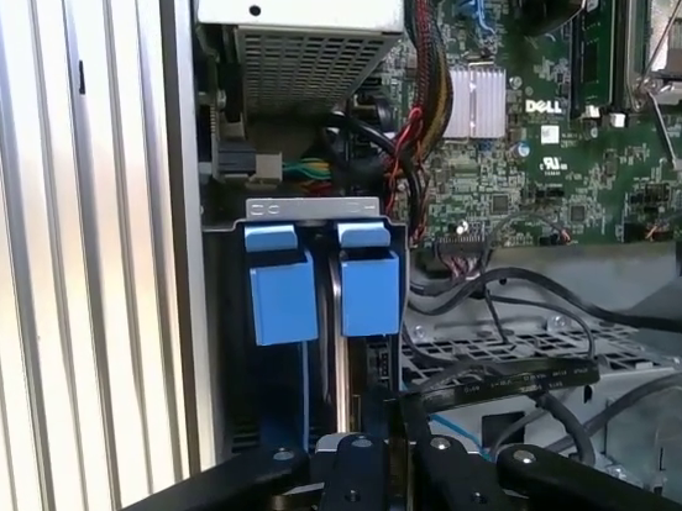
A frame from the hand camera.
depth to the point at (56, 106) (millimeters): 285
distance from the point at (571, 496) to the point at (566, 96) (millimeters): 293
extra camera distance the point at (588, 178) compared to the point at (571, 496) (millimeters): 239
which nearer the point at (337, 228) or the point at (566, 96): point at (337, 228)
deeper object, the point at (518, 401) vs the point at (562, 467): point at (518, 401)
